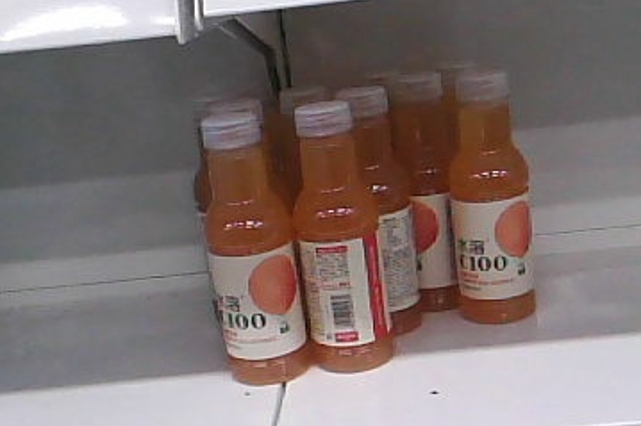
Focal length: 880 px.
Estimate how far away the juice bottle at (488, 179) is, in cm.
69.1
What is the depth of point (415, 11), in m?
0.796
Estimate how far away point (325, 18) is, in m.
0.800
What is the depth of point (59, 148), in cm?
84.4
